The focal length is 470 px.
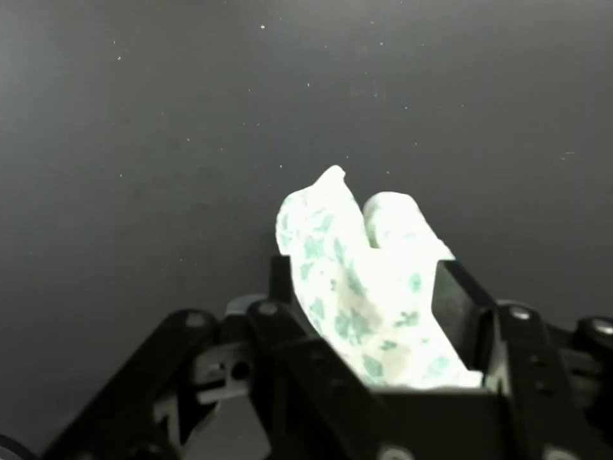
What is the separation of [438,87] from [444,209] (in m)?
0.106

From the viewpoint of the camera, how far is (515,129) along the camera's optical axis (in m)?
0.426

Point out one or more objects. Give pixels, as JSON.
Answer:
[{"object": "cloth", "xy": [368, 319]}]

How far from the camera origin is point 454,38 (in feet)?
1.341

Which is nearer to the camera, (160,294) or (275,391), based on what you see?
(275,391)

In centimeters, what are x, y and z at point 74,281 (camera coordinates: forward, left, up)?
(40.2, 20.4, -4.5)

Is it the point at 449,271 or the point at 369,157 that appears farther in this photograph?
the point at 369,157

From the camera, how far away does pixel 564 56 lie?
16.60 inches

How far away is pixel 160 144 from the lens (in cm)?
39.3

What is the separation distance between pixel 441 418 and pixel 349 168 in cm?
33.7

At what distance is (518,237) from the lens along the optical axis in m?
0.441

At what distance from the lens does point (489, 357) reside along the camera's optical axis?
0.417 ft

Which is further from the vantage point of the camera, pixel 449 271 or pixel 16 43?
pixel 16 43

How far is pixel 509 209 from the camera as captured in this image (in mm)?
436

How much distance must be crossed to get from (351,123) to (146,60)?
7.08 inches

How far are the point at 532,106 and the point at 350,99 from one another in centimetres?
16.2

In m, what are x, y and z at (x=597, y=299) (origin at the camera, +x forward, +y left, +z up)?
(0.459, -0.274, -0.066)

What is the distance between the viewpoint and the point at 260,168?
406 millimetres
